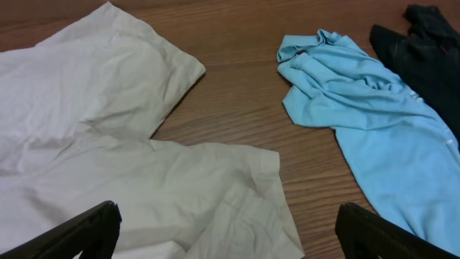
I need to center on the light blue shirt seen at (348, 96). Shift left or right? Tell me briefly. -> Pretty sure it's right.
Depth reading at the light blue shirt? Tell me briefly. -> That's 357 millimeters.
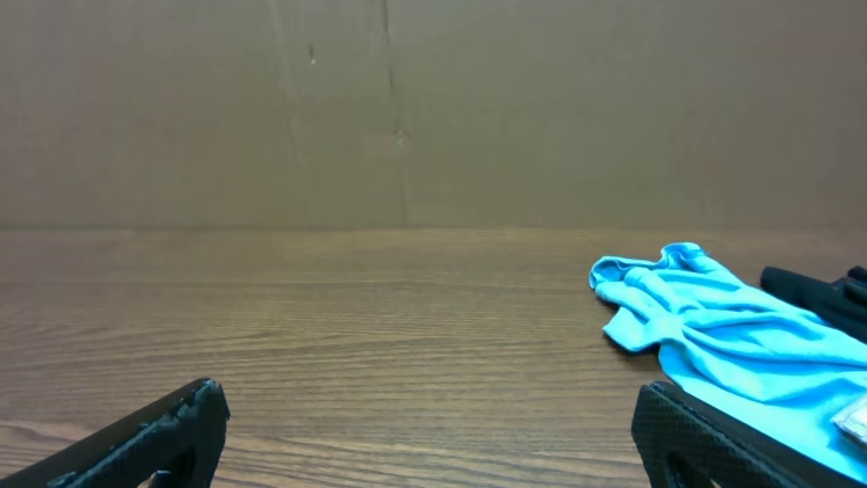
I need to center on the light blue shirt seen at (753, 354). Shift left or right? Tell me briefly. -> Pretty sure it's right.
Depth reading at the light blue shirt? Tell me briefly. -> That's 328 millimeters.
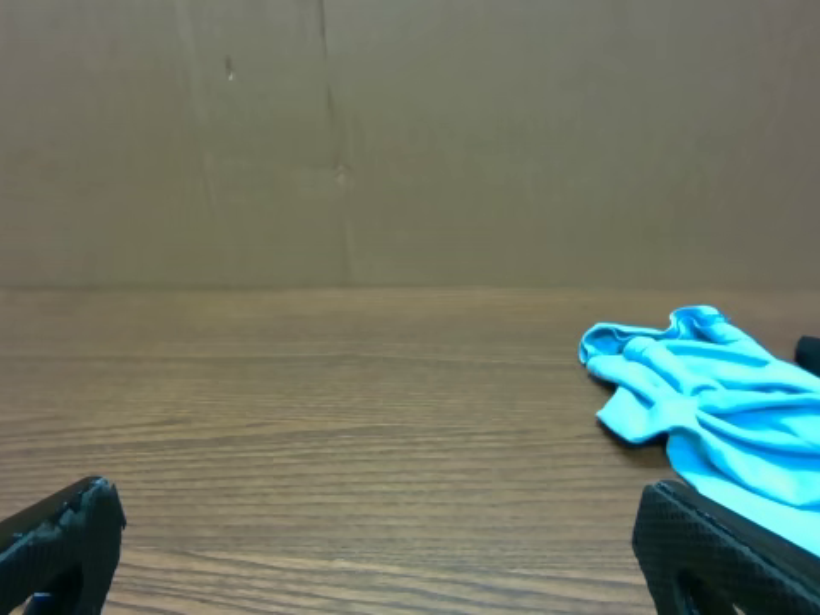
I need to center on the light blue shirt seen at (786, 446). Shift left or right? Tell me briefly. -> Pretty sure it's right.
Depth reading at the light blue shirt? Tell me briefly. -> That's 327 millimeters.
